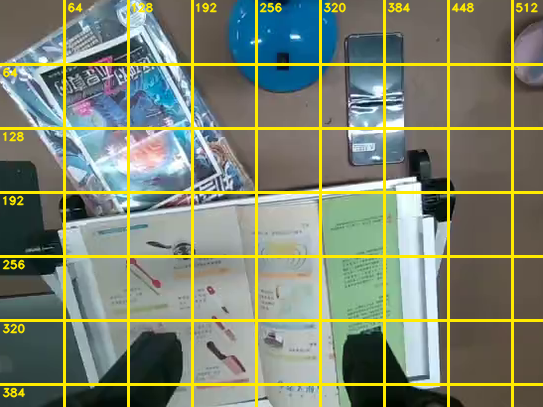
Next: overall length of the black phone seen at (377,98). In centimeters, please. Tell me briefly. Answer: About 16.8 centimeters, I think.
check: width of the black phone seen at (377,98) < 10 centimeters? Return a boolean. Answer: True
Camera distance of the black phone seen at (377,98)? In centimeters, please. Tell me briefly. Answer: Roughly 50.7 centimeters.
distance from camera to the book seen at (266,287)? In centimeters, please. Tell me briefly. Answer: About 40.8 centimeters.
